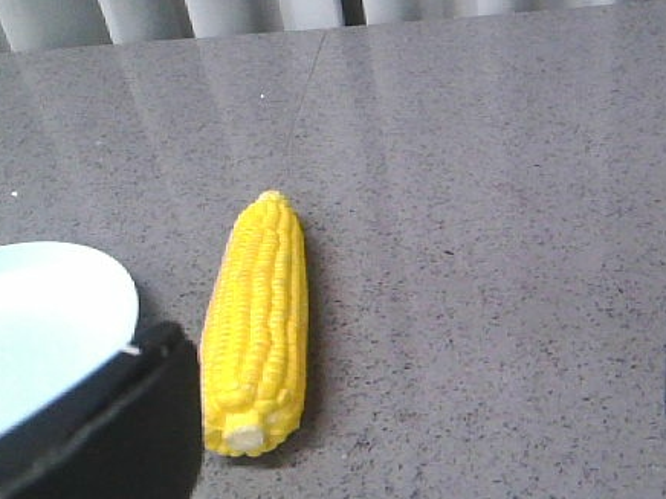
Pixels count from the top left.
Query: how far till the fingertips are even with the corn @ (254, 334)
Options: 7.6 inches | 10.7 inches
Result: 7.6 inches
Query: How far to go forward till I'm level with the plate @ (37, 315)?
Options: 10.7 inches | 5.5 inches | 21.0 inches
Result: 10.7 inches
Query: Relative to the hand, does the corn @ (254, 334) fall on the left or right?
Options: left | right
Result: left
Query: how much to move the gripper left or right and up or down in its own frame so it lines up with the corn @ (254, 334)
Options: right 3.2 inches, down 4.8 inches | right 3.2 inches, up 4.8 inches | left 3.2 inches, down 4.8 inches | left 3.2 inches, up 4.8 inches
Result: left 3.2 inches, down 4.8 inches
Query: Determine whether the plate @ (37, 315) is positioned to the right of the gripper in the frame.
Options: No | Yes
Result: No
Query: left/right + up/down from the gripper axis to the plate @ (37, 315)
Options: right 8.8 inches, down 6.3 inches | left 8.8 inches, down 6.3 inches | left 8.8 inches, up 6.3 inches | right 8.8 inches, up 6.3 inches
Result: left 8.8 inches, down 6.3 inches
